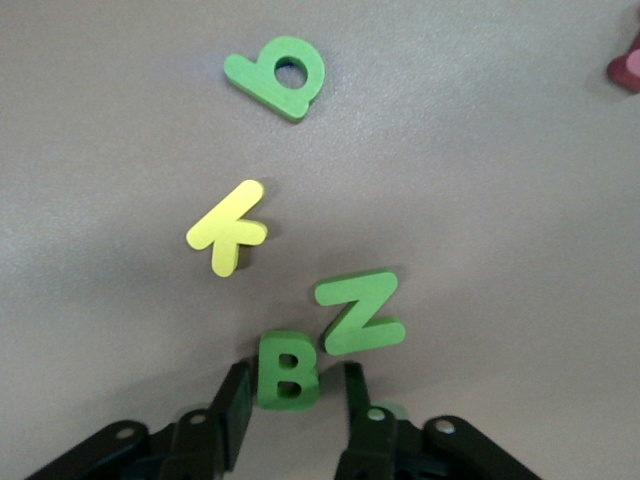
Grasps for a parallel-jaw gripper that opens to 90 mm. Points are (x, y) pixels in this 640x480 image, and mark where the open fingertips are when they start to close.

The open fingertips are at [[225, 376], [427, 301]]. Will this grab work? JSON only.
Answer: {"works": true}

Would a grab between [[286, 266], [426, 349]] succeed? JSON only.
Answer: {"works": true}

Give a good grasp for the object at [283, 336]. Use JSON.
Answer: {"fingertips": [[254, 413], [400, 254]]}

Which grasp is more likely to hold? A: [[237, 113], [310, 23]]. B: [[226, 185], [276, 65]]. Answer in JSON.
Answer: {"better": "A", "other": "finger_hits_object"}

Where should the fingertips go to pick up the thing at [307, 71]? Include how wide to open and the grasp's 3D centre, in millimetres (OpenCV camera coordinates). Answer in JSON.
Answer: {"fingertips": [[246, 130], [311, 10]], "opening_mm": 47, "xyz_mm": [-15, -60, 136]}

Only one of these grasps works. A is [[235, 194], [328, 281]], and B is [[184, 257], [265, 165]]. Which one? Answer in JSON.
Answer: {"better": "B", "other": "blocked"}

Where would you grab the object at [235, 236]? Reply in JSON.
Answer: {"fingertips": [[197, 181], [277, 267]]}

